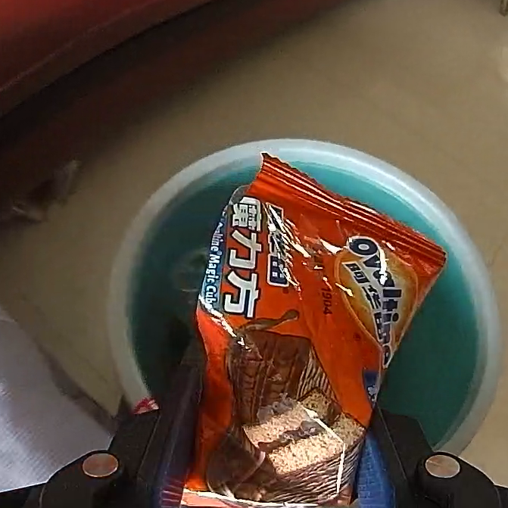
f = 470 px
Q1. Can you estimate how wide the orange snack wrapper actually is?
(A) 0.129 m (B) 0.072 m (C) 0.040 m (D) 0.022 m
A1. (C)

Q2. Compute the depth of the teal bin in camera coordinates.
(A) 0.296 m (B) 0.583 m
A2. (A)

